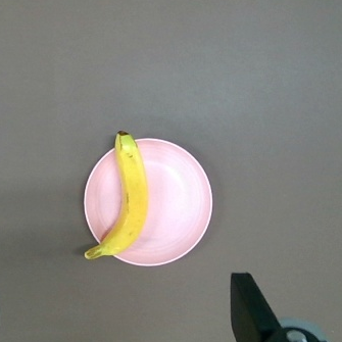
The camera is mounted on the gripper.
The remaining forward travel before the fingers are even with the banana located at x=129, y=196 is 40.8 cm.
